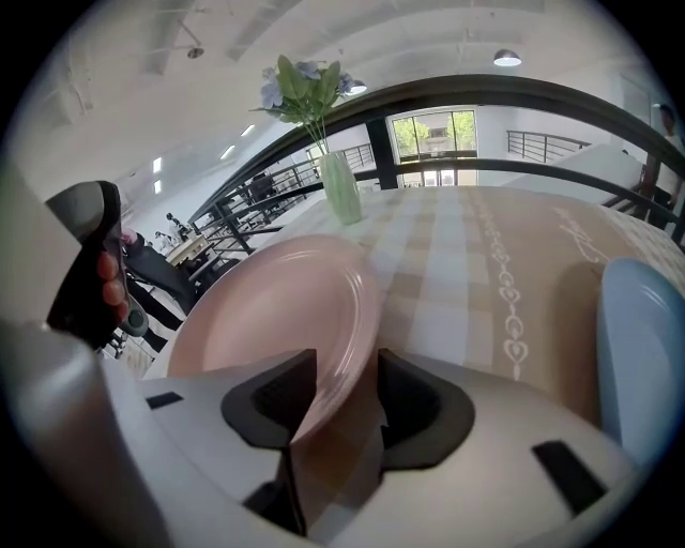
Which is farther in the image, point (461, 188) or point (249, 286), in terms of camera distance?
point (461, 188)

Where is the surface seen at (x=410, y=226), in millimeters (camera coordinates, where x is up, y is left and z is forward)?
(71, -99, 235)

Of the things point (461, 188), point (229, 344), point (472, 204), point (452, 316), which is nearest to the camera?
point (452, 316)

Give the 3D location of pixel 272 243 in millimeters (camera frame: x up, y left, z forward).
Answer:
(69, 174, 361)

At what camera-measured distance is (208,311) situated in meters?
0.19

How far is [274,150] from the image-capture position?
55.5 centimetres

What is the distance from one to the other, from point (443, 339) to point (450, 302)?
0.118ft

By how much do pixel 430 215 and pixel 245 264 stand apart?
0.31m

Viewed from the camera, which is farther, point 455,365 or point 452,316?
point 452,316

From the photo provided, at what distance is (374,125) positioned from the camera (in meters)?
0.38

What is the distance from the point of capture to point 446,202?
26.2 cm

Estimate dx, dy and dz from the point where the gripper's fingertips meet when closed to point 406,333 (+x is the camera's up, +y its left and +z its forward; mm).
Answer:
(5, -54, 13)

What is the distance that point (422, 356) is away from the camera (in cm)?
10.2

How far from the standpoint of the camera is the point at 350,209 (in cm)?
27.6

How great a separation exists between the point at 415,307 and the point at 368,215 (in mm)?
225

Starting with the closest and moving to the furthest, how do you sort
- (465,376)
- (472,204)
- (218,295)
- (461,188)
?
(465,376) < (218,295) < (472,204) < (461,188)

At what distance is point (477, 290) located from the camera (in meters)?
0.12

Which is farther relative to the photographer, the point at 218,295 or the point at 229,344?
the point at 218,295

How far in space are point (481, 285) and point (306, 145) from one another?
2.206 ft

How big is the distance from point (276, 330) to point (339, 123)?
1.899 feet

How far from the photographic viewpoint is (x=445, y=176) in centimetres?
609.2

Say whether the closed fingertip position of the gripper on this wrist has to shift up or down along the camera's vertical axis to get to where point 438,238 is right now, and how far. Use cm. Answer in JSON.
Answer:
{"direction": "up", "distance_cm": 9.8}

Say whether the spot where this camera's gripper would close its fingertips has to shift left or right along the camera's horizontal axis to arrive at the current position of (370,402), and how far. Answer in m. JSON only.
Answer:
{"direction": "right", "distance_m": 0.025}

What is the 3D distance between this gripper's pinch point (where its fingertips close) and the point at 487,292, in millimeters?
138

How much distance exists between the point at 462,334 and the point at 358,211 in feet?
0.83

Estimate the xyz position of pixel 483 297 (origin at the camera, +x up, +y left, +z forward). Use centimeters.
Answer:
(-2.1, -11.9, 11.6)

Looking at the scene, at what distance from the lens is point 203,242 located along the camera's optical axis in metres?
1.54
